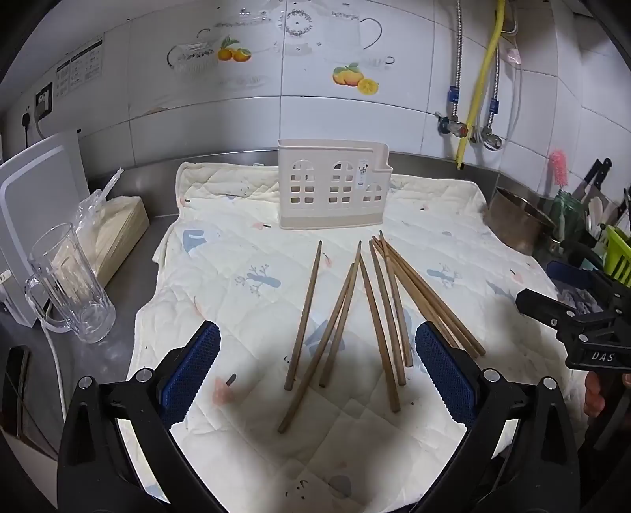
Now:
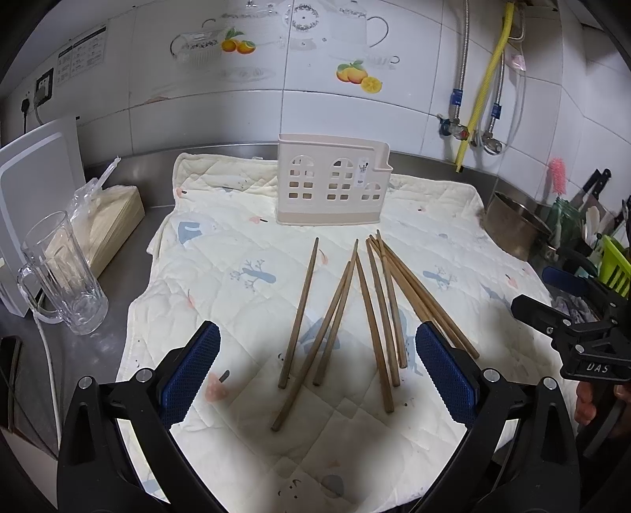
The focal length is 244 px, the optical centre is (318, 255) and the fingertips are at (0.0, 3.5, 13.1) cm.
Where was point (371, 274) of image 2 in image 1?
[375, 275]
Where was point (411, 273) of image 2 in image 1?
[415, 272]
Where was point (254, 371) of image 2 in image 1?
[261, 374]
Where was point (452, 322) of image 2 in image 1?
[457, 319]
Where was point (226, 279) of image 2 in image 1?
[232, 285]
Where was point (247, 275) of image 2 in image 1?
[252, 280]
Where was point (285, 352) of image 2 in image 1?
[291, 355]
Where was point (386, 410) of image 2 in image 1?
[392, 410]
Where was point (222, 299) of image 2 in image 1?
[227, 305]
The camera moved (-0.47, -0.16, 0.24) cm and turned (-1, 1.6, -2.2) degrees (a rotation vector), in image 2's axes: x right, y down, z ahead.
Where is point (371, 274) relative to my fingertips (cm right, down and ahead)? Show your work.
Same point in image 1: (375, 275)
Lens distortion: small
Without the rotation = (375, 275) rotated by (1, -1.6, 2.2) degrees = (367, 273)
Disparity in x = 367 - 371 = -4 px, too small to triangulate
Depth ≈ 32.8 cm
Right of the camera ≈ 7.3 cm
Down from the camera ≈ 2.6 cm
From the fingertips = (right, down, depth) - fingertips = (7.3, 2.6, 32.8) - (0.0, 3.5, 13.1) = (7.3, -0.9, 19.7) cm
Between the fingers? no
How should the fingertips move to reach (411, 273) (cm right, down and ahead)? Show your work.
Same point in image 1: (415, 272)
Lens distortion: small
Without the rotation = (415, 272) rotated by (1, -1.6, 2.2) degrees = (406, 271)
Disparity in x = 406 - 411 = -5 px, too small to triangulate
Depth ≈ 32.7 cm
Right of the camera ≈ 13.3 cm
Down from the camera ≈ 2.6 cm
From the fingertips = (right, down, depth) - fingertips = (13.3, 2.6, 32.7) - (0.0, 3.5, 13.1) = (13.3, -0.9, 19.6) cm
Between the fingers? no
